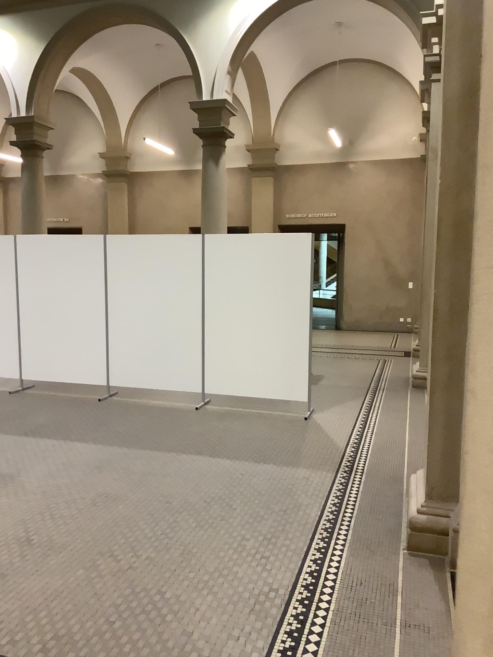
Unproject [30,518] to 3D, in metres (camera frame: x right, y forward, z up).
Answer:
(-1.31, 3.36, -1.21)

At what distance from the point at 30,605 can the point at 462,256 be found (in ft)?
9.31

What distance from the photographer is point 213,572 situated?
2.81 meters

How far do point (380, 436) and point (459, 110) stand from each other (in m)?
2.89

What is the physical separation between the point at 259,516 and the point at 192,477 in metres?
0.76

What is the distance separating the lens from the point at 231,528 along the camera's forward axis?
10.7 feet

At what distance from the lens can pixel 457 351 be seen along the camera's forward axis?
10.3 ft

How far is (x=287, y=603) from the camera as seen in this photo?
2570 mm

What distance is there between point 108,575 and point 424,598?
5.10 ft

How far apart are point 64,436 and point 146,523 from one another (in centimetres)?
177

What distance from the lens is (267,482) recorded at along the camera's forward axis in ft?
13.0

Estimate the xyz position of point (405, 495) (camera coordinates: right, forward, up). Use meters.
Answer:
(1.02, 3.50, -1.11)

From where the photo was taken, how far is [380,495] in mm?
3773

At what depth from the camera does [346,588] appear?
2.68m

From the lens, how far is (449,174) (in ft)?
10.1

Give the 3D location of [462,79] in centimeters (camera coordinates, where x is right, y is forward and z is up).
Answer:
(118, 299, 132)

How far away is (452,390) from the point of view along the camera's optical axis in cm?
312
